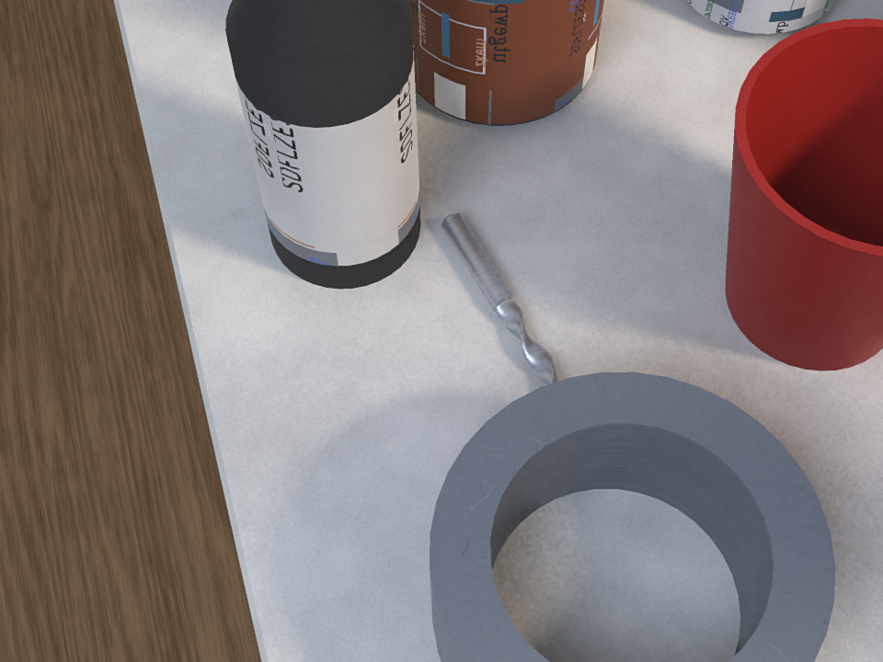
point x=39, y=30 observed depth: 162 centimetres.
closer one (point x=436, y=325, point x=47, y=613): Point x=436, y=325.
depth at point x=261, y=589: 41 centimetres.
point x=458, y=414 z distance from camera: 44 centimetres.
distance from camera to point x=706, y=540: 41 centimetres.
